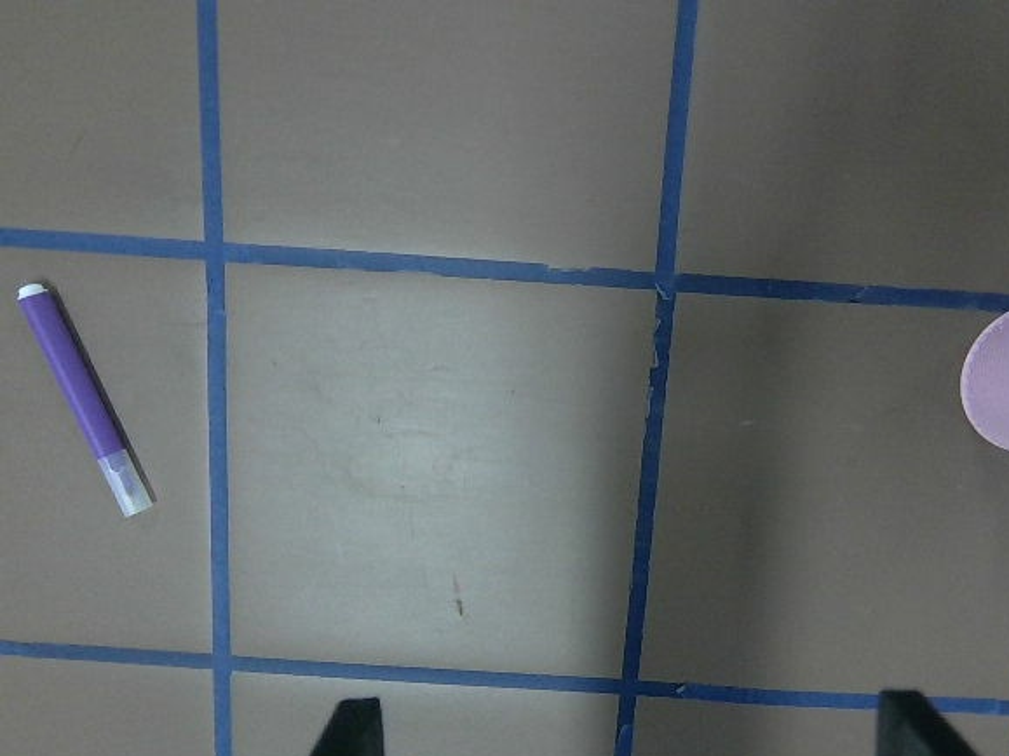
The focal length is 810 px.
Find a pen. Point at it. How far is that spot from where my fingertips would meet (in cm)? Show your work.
Where the fingertips would meet: at (625, 711), depth ~ 16.0 cm
Pen: at (84, 403), depth ~ 43.6 cm
Forward = object depth - fingertip depth = 43.6 - 16.0 = 27.6 cm
Right of the fingertips ~ -27.1 cm
Down from the fingertips ~ -6.7 cm
Straight-line distance = sqrt(forward**2 + right**2 + down**2) = sqrt(27.6**2 + (-27.1)**2 + (-6.7)**2) = 39.3 cm
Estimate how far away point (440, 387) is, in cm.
44.4
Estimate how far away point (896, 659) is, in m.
0.48
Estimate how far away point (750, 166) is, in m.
0.42
